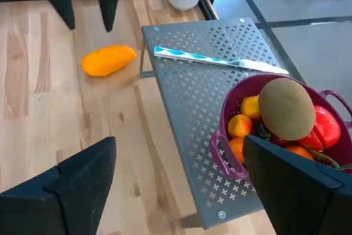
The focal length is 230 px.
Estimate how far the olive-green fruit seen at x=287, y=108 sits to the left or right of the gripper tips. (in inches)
4.4 in right
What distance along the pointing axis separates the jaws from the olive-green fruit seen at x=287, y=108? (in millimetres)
~111 mm
